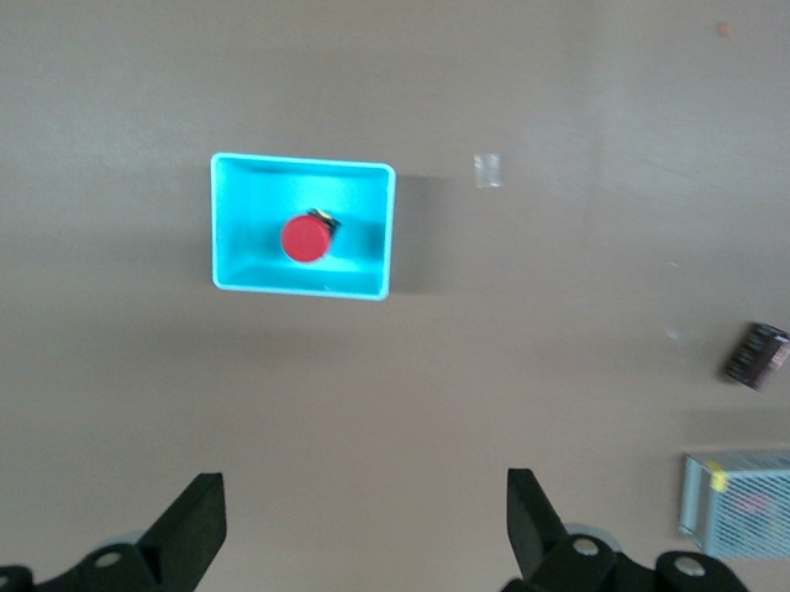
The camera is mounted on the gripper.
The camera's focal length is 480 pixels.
(1) To pick up the red button, how wide is it across (inches)?
Solution: ~1.5 inches
(2) Where along the depth axis is the red button, counting from the camera (inches)?
Solution: ~14.8 inches
